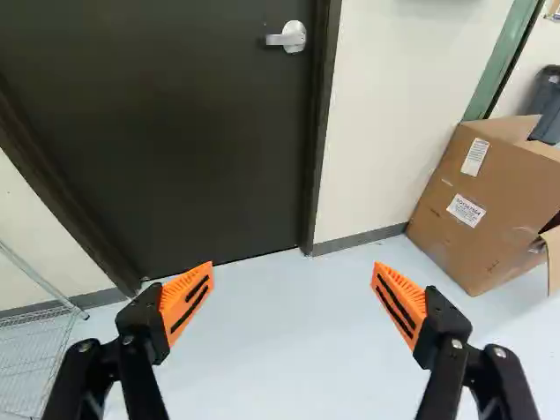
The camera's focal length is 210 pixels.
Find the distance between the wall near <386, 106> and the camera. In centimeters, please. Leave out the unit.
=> 79.0
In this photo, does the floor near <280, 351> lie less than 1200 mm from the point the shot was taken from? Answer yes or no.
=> Yes
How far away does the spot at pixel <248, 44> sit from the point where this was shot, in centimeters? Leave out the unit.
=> 65.4
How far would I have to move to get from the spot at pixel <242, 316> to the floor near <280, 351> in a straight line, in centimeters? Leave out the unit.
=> 22.4
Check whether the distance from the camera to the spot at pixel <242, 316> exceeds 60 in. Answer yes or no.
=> No
